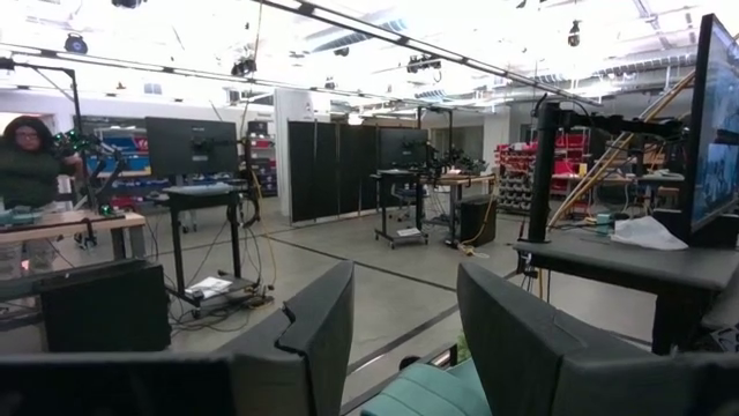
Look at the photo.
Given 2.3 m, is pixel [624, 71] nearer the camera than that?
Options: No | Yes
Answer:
No
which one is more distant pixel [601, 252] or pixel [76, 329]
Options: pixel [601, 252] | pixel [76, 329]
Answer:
pixel [76, 329]
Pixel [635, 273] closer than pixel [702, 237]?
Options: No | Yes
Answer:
Yes
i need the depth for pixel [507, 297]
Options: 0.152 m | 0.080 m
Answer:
0.080 m
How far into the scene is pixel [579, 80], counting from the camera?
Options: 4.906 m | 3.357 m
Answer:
4.906 m
